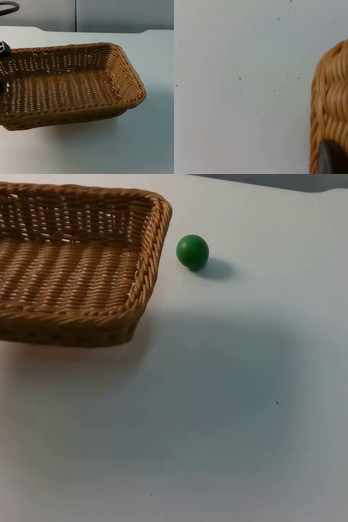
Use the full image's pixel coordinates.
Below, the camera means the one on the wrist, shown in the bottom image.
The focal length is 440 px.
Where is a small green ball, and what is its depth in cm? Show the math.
Pixel: (191, 251)
Endpoints: (179, 241), (206, 261)
Size in pixels = √((206 − 179)² + (261 − 241)²) = 34 px
Real size ≈ 4.3 cm
Distance from the camera = focal length × real size ÷ size in pixels = 440 × 4.3 ÷ 34 = 55.6 cm
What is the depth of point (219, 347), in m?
0.507
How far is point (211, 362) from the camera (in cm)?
49.3
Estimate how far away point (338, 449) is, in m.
0.424
